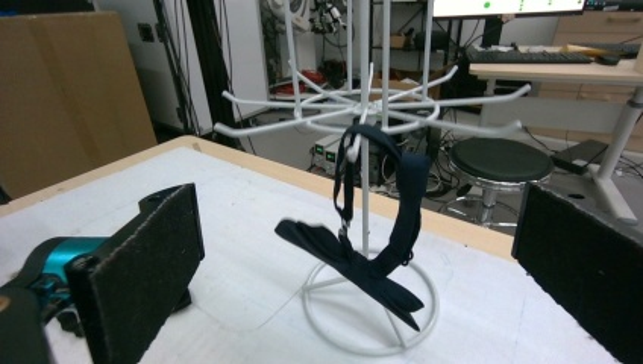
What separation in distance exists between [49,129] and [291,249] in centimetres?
182.8

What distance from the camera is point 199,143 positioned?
760mm

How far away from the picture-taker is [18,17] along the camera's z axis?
1419mm

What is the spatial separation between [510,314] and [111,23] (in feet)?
6.899

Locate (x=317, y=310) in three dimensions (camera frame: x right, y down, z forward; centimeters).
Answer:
(-0.4, 12.9, 33.0)

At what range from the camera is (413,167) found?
0.180 meters

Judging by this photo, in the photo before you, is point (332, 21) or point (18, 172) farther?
point (332, 21)

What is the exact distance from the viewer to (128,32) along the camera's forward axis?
212.2 cm

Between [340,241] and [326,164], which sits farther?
[326,164]

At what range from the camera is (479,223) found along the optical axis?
1.265 meters

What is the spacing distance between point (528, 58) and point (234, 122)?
50.33 inches

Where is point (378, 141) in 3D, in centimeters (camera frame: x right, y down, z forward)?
(3.2, -2.2, 18.8)

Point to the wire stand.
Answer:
(363, 120)

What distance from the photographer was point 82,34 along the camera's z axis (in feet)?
5.278

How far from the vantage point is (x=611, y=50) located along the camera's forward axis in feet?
4.184

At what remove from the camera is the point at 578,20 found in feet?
6.050

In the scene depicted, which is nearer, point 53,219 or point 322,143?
point 53,219

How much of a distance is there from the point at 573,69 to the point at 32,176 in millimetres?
2450
